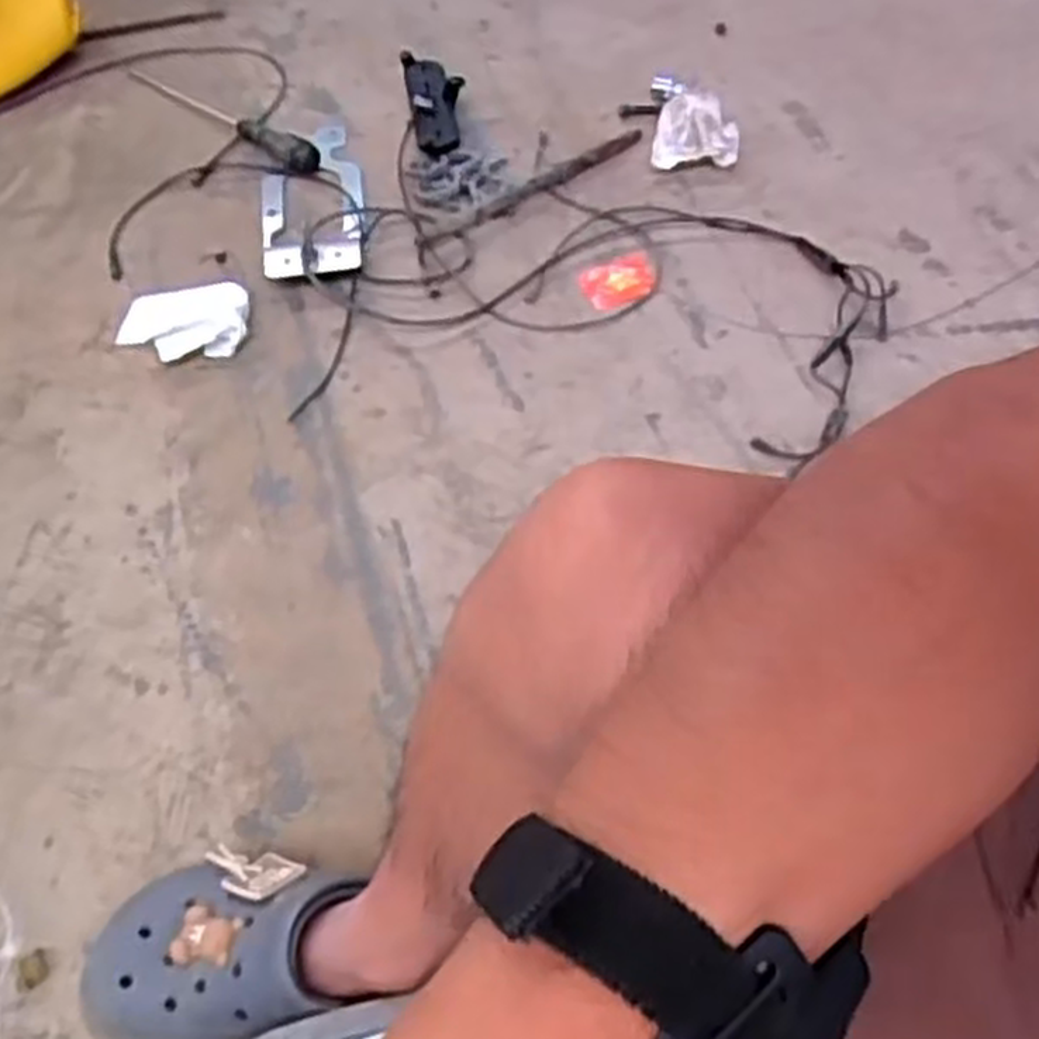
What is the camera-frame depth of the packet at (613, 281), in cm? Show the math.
Edge pixels: (582, 294), (655, 265)
Actual span across the line of sight ≈ 7.6 cm
Span in the image = √((655 − 582)² + (294 − 265)²) = 79 px
Focal length ≈ 1080 px
Depth = focal length × actual span / span in the image = 1080 × 7.6 / 79 = 103.9 cm
